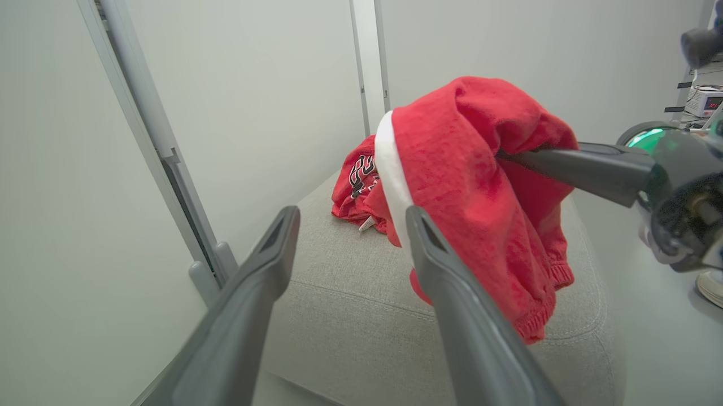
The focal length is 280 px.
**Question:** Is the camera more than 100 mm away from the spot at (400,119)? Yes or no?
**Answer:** Yes.

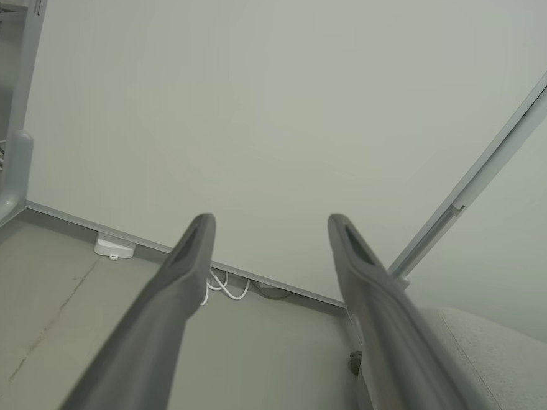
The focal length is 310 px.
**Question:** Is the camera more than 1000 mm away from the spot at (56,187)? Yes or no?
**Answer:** No.

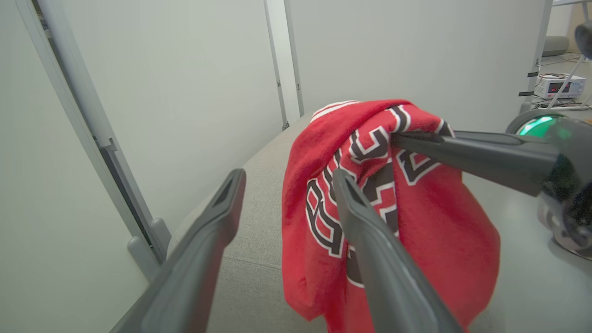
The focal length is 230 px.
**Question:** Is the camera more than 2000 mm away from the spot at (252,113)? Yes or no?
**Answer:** No.

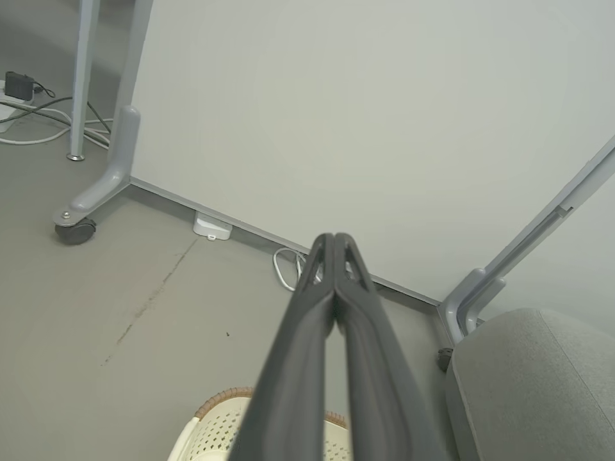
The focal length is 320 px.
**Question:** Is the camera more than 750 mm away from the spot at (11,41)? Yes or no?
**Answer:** Yes.

